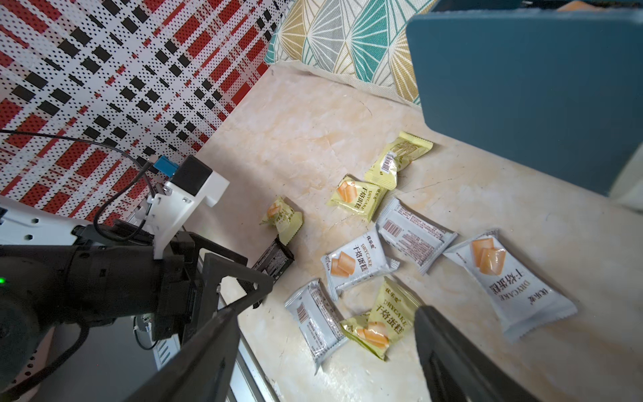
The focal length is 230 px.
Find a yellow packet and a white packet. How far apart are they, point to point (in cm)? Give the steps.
Yellow packet: at (409, 147), depth ~ 28.9 cm
White packet: at (527, 305), depth ~ 18.6 cm
Difference in the image plane ~ 15.5 cm
Depth difference = 28.9 - 18.6 = 10.3 cm
Total distance = sqrt(difference in the image plane**2 + depth difference**2) = sqrt(15.5**2 + 10.3**2) = 18.6 cm
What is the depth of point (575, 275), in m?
0.193
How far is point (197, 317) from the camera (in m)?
0.186
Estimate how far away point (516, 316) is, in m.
0.186
